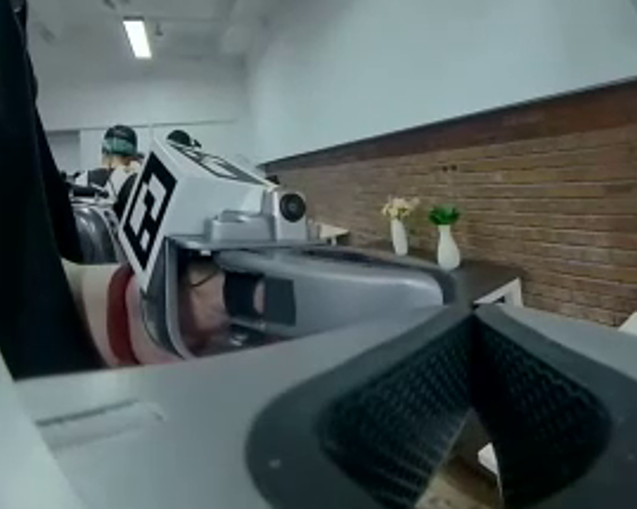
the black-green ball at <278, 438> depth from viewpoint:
black-green ball not found
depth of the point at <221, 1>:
299.1 cm
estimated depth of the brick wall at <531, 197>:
104.8 cm
